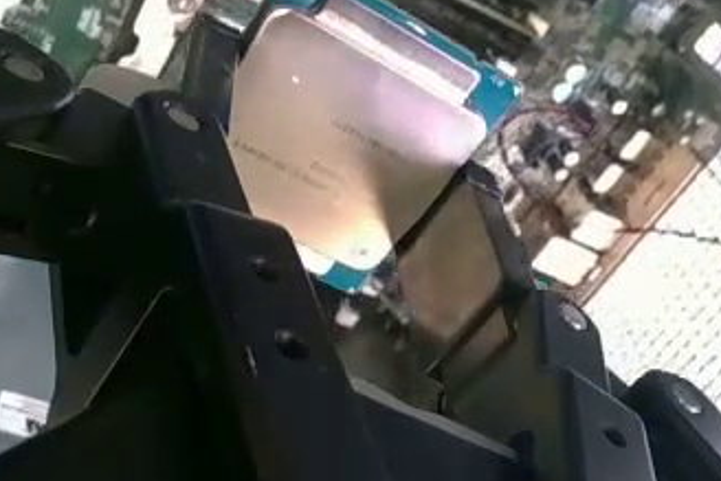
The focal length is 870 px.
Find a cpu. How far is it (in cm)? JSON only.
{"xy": [344, 135], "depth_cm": 14.2}
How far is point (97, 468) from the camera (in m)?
0.068
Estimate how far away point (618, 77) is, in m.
0.349
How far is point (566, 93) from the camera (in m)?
0.345
